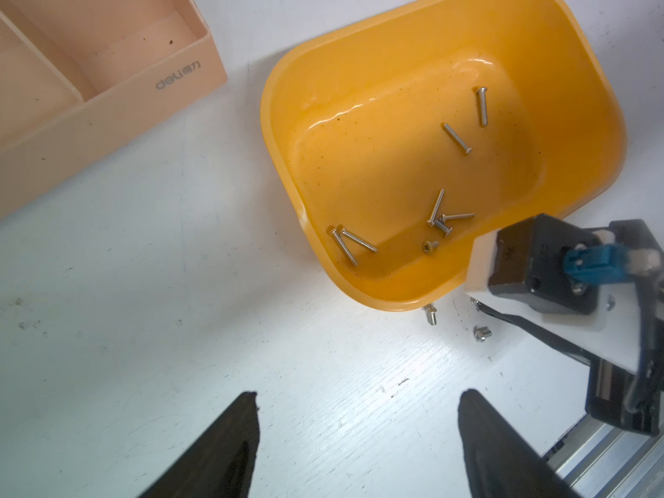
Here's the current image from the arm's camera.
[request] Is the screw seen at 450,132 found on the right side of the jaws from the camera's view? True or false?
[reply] True
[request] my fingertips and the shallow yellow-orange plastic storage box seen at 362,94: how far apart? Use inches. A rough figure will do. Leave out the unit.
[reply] 9
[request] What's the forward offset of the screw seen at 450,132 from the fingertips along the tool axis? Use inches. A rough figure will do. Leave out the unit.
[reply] 8
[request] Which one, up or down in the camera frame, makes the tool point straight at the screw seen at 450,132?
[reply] up
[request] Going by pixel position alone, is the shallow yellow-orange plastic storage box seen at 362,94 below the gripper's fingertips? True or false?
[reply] False
